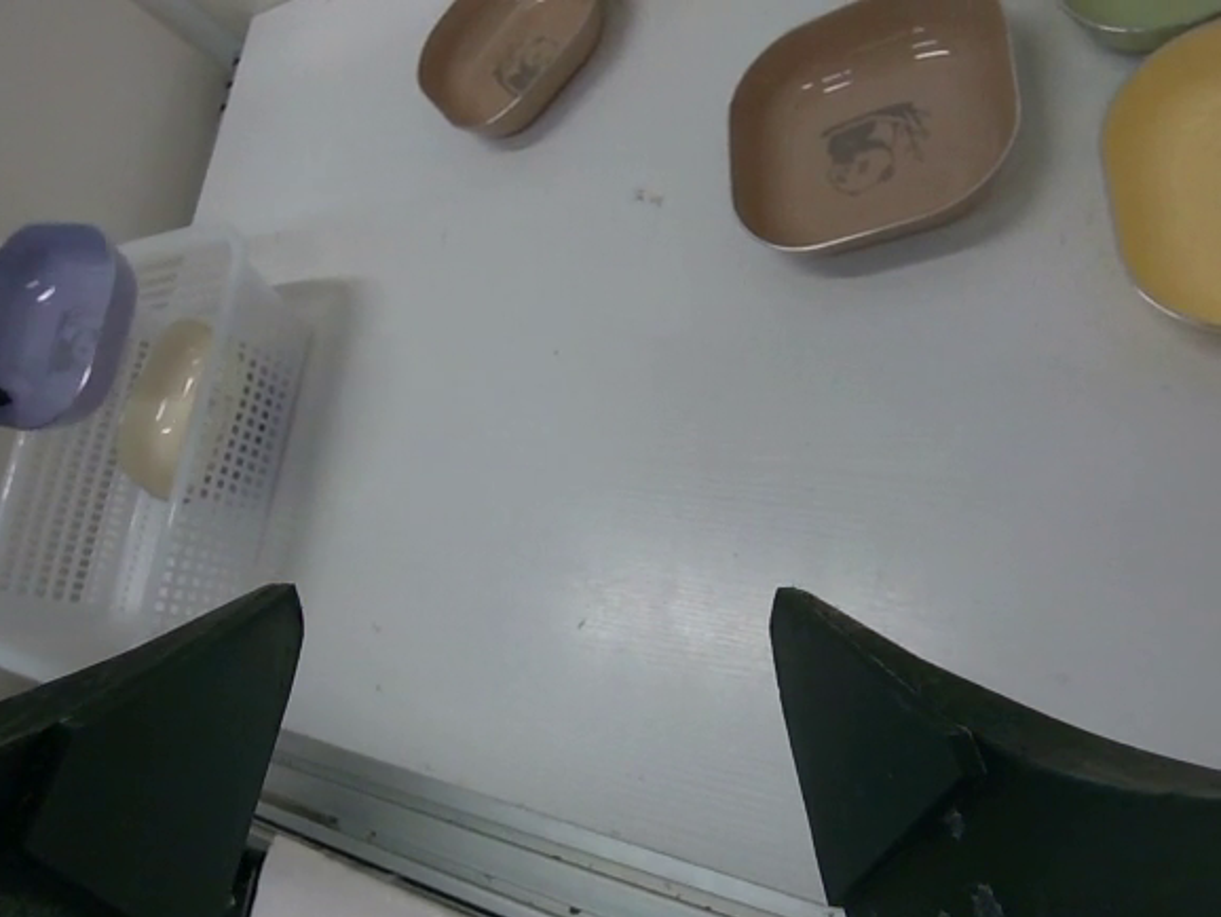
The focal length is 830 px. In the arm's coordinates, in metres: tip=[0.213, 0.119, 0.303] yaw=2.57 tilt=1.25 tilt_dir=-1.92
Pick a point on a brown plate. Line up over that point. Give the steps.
Brown plate: at (875, 117)
Spot straight below the gripper: (902, 705)
Error right in the image ≈ 0.026 m (as if seen from straight overhead; perspective puts the point's pixel left of the landing spot)
Error up in the image ≈ 0.315 m
Image right, in the arm's axes = (cos(yaw), sin(yaw)) = (cos(2.57), sin(2.57)) = (-0.841, 0.541)
Image up, in the arm's axes = (-sin(yaw), cos(yaw)) = (-0.541, -0.841)
Move = error right × image right + error up × image up = 0.026 × (-0.841, 0.541) + 0.315 × (-0.541, -0.841) = (-0.192, -0.251) m
New position = tip + move = (0.213, 0.119) + (-0.192, -0.251) = (0.021, -0.132) m
Distance to move = √((-0.192)² + (-0.251)²) = 0.316 m
Already lined up (within 0.02 m)? 0.316 ≥ 0.02, so no
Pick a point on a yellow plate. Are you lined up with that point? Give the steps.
Yellow plate: at (1162, 132)
Spot straight below the gripper: (902, 705)
Error right in the image ≈ 0.143 m
Error up in the image ≈ 0.241 m
Image right, in the arm's axes = (cos(yaw), sin(yaw)) = (cos(2.57), sin(2.57)) = (-0.841, 0.541)
Image up, in the arm's axes = (-sin(yaw), cos(yaw)) = (-0.541, -0.841)
Move = error right × image right + error up × image up = 0.143 × (-0.841, 0.541) + 0.241 × (-0.541, -0.841) = (-0.251, -0.125) m
New position = tip + move = (0.213, 0.119) + (-0.251, -0.125) = (-0.038, -0.006) m
Distance to move = √((-0.251)² + (-0.125)²) = 0.280 m
Lined up (within 0.02 m)? 0.280 ≥ 0.02, so no
